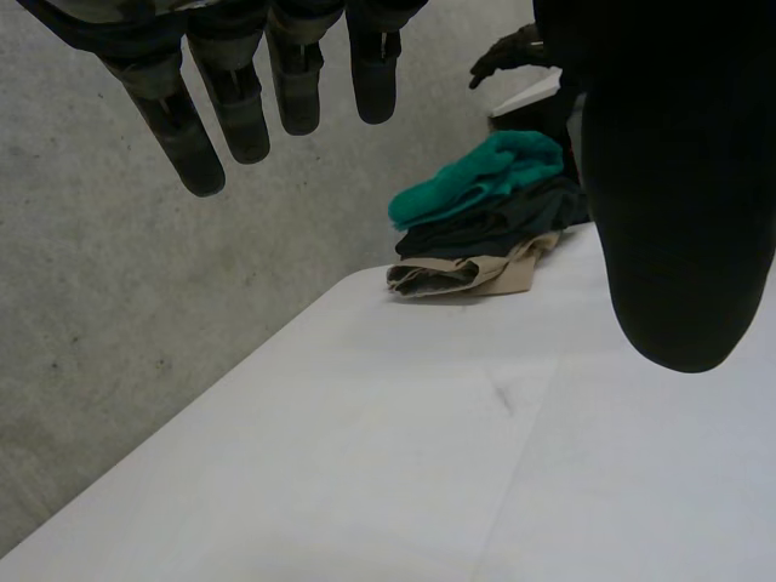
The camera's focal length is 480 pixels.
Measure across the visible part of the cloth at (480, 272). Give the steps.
Physical size ≈ 22.0 cm
Opposite edges: (389, 289), (535, 262)
Apparent size = sqrt((535 - 389)^2 + (289 - 262)^2) = 148 px
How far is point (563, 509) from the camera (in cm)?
29.8
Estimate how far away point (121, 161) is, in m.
0.681
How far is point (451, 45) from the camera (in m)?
1.527
